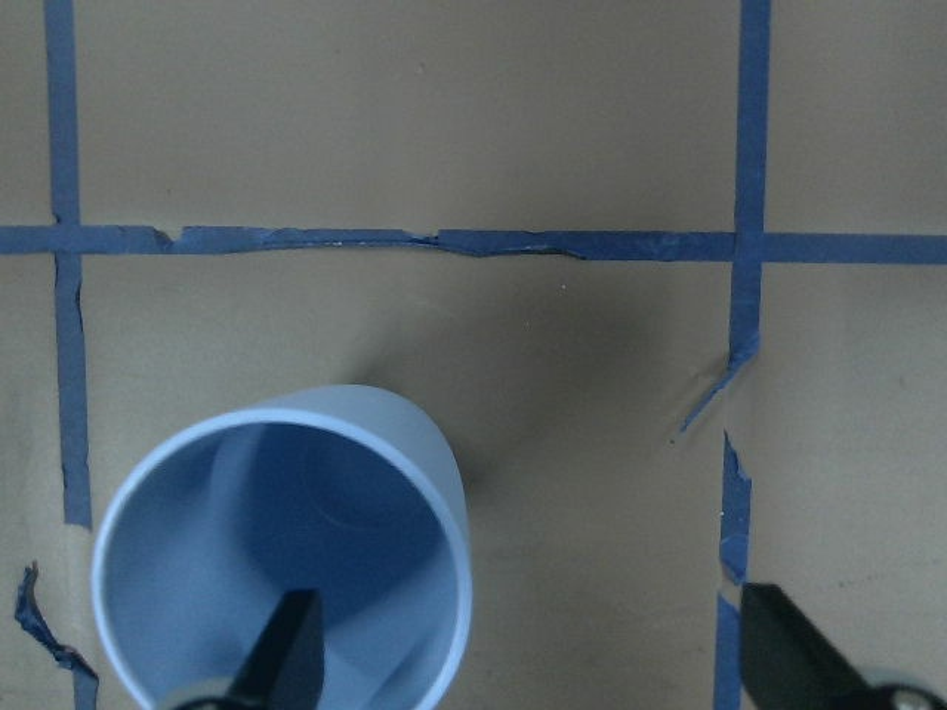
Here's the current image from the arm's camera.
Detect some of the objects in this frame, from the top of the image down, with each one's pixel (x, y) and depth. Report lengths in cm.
blue tape: [753, 70]; 22.4 cm
blue tape: [64, 110]; 23.2 cm
blue tape: [14, 240]; 23.7 cm
blue tape: [780, 247]; 23.0 cm
blue tape: [71, 355]; 24.0 cm
light blue cup: [354, 494]; 24.1 cm
blue tape: [734, 540]; 24.0 cm
blue tape: [28, 616]; 25.1 cm
blue tape: [734, 685]; 24.6 cm

